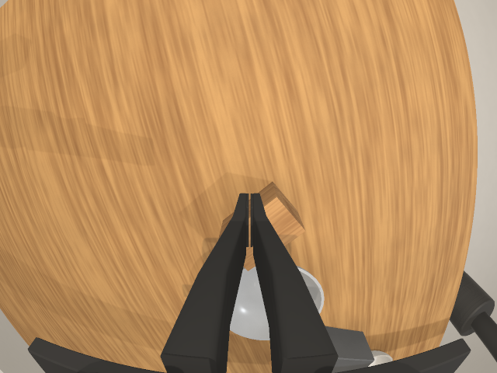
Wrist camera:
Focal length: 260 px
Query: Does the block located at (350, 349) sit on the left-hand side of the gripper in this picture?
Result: Nope
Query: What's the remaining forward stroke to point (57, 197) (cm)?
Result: About 9.1 centimetres
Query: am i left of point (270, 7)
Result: Yep
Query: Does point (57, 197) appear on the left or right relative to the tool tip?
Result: Left
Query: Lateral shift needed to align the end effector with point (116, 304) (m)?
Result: 0.180 metres to the left
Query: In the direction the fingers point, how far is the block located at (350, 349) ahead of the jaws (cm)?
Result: About 4.8 centimetres
